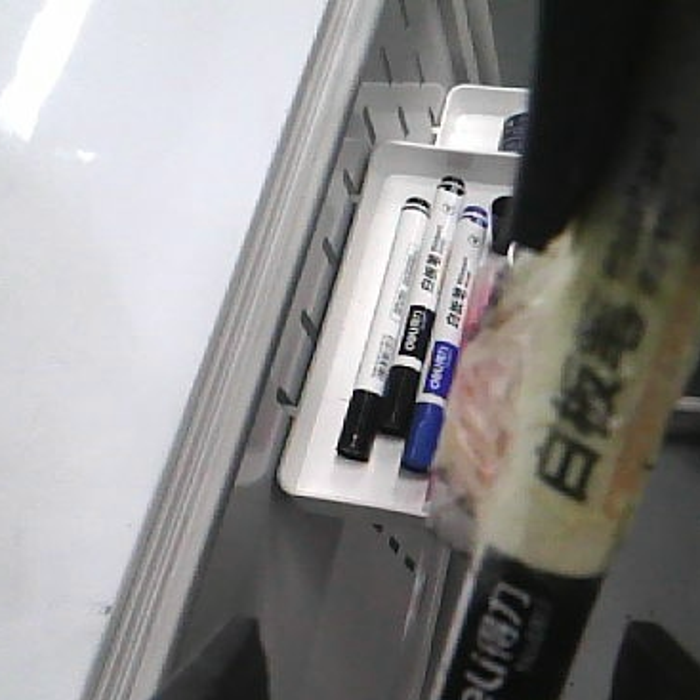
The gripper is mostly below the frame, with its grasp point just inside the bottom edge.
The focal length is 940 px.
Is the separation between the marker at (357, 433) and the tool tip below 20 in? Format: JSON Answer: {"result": true}
